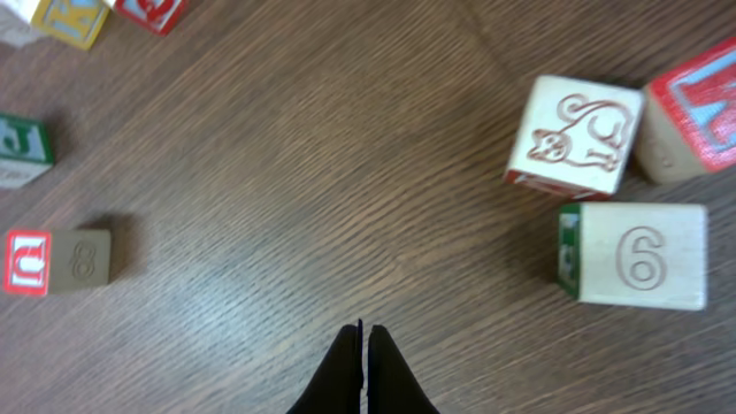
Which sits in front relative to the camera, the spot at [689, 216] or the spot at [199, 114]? The spot at [689, 216].
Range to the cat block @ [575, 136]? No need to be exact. Approximately 0.11 meters.
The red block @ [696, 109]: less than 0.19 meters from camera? Yes.
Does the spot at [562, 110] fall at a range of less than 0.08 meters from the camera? No.
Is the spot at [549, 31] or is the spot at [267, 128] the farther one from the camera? The spot at [267, 128].
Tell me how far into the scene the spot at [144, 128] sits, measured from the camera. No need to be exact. Approximately 0.19 meters.
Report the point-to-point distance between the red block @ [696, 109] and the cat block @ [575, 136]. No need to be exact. Approximately 0.03 meters.
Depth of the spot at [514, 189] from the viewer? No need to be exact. Approximately 0.14 meters.
